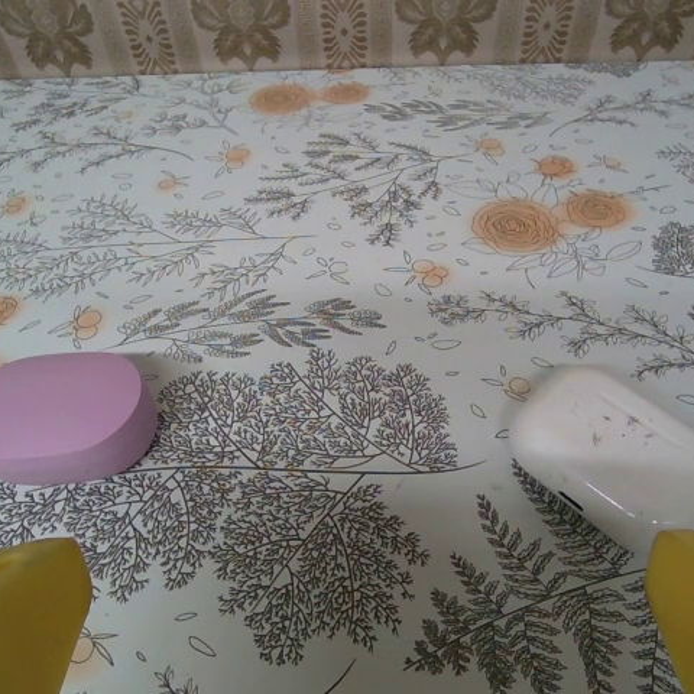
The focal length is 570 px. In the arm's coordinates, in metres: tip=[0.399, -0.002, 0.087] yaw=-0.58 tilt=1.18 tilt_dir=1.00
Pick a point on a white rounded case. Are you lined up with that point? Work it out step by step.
White rounded case: at (618, 456)
Going straight down, the gripper lands at: (378, 669)
Error right in the picture: about 0.072 m
Error up in the picture: about 0.049 m
Picture right, in the arm's axes = (cos(yaw), sin(yaw)) = (cos(-0.58), sin(-0.58)) = (0.836, -0.548)
Picture up, in the arm's axes = (-sin(yaw), cos(yaw)) = (0.548, 0.836)
Move = error right * picture right + error up * picture up = 0.072 * (0.836, -0.548) + 0.049 * (0.548, 0.836) = (0.087, 0.002) m
New position = tip + move = (0.399, -0.002) + (0.087, 0.002) = (0.486, 0.000) m
Distance to move = sqrt(0.087^2 + 0.002^2) = 0.087 m
Lined up (within 0.02 m)? 0.087 >= 0.02, so no
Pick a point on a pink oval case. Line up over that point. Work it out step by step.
Pink oval case: at (54, 420)
Going straight down, the gripper lands at: (378, 669)
Error right in the picture: about -0.098 m
Error up in the picture: about 0.065 m
Picture right, in the arm's axes = (cos(yaw), sin(yaw)) = (cos(-0.58), sin(-0.58)) = (0.836, -0.548)
Picture up, in the arm's axes = (-sin(yaw), cos(yaw)) = (0.548, 0.836)
Move = error right * picture right + error up * picture up = -0.098 * (0.836, -0.548) + 0.065 * (0.548, 0.836) = (-0.046, 0.108) m
New position = tip + move = (0.399, -0.002) + (-0.046, 0.108) = (0.353, 0.106) m
Distance to move = sqrt((-0.046)^2 + 0.108^2) = 0.117 m
Already lined up (within 0.02 m)? 0.117 >= 0.02, so no
